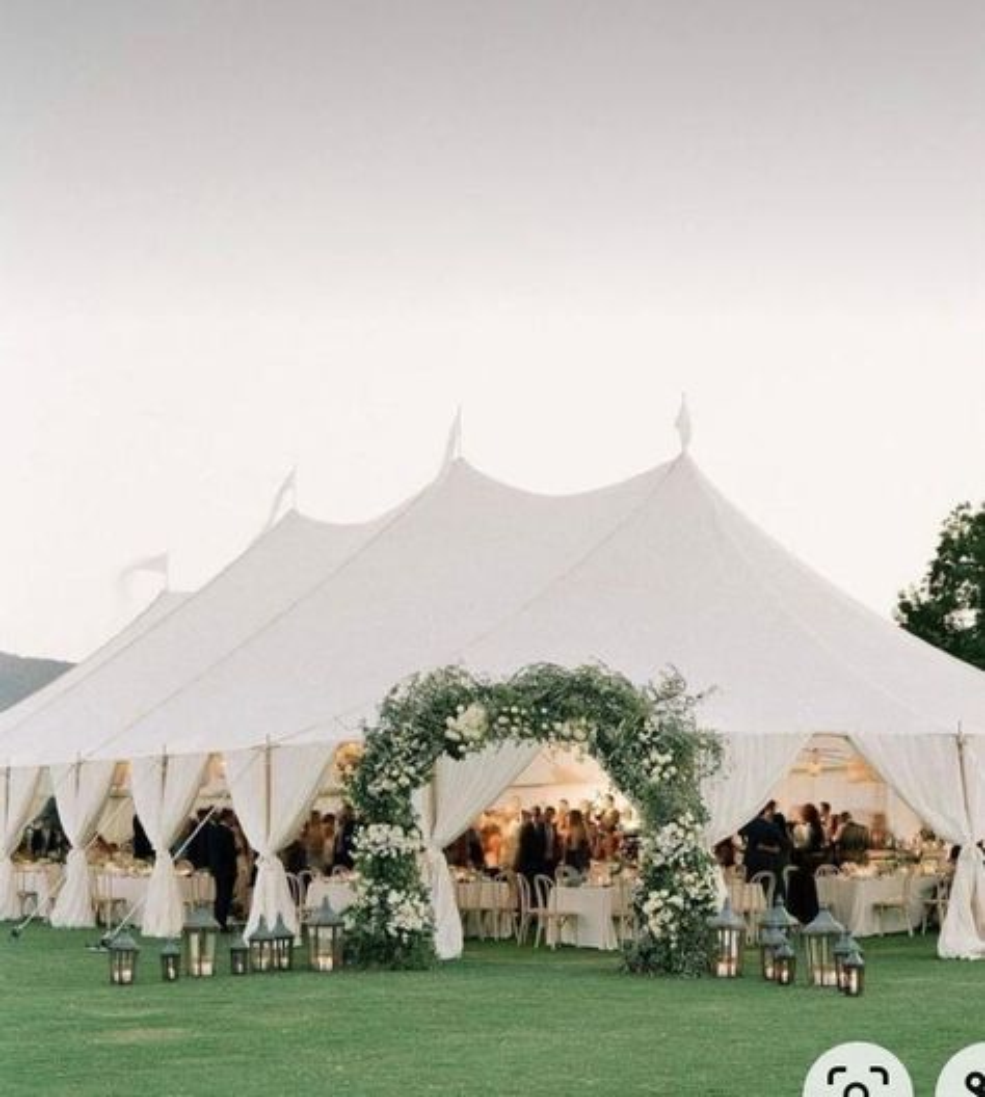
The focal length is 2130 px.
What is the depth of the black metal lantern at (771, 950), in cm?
1510.2
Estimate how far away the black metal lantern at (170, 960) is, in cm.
1515.6
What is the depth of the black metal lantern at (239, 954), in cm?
1573.4
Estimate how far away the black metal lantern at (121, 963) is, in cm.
1499.2
